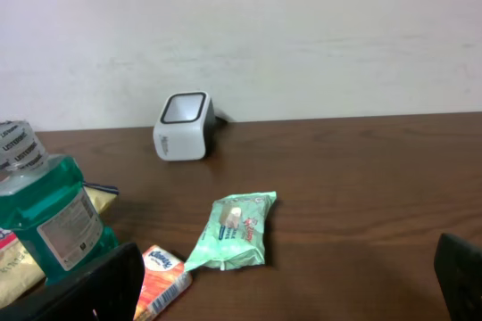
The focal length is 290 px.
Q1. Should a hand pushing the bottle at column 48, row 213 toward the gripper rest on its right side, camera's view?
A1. no

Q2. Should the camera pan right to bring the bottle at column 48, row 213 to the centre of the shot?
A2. no

